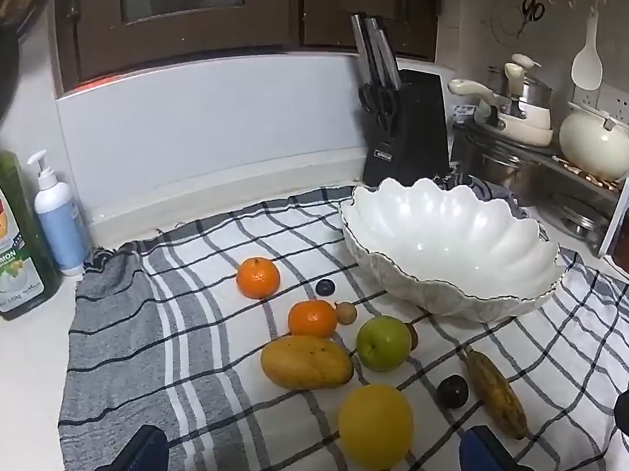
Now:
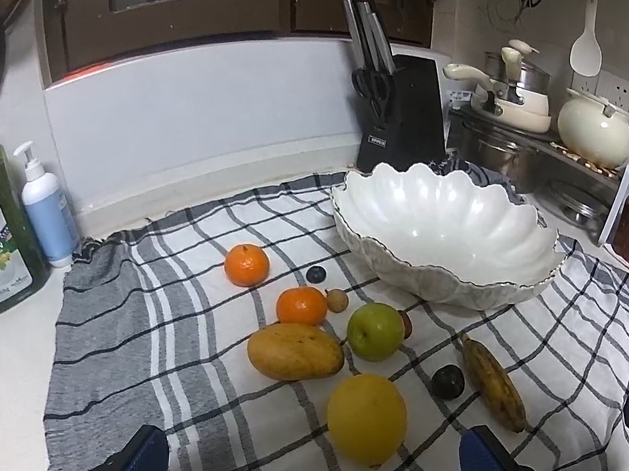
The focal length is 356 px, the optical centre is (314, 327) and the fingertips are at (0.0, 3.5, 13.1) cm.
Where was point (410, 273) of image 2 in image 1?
[416, 287]
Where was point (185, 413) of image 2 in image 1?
[200, 420]
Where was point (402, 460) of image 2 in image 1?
[409, 466]
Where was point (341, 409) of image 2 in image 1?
[352, 417]
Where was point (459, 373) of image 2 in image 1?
[463, 383]
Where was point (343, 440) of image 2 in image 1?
[352, 447]
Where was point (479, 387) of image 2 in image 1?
[482, 396]
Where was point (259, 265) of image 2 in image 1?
[271, 278]
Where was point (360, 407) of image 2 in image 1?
[369, 415]
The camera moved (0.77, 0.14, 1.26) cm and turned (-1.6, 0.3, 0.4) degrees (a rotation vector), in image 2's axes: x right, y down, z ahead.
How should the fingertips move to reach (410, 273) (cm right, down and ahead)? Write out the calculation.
Same point in image 1: (416, 287)
Lens distortion: small
With the camera's turn undone = (416, 287) rotated by (1.6, -0.3, -0.4) degrees = (414, 276)
Shift in x = 414 - 410 = 4 px, too small to triangulate
Depth by eye ≈ 30.7 cm
Right of the camera ≈ 8.6 cm
Down from the camera ≈ -4.8 cm
Offset = (right, down, depth) - fingertips = (8.6, -4.8, 30.7) - (0.0, 3.5, 13.1) = (8.6, -8.3, 17.6) cm
Would the fingertips close on that exact spot? no
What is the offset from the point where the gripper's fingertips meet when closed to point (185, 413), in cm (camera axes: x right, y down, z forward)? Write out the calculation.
Same point in image 1: (200, 420)
Lens distortion: too large to triangulate
Depth by eye ≈ 26.3 cm
Right of the camera ≈ -10.2 cm
Down from the camera ≈ 6.8 cm
Offset = (right, down, depth) - fingertips = (-10.2, 6.8, 26.3) - (0.0, 3.5, 13.1) = (-10.2, 3.3, 13.2) cm
Would the fingertips close on that exact spot? no
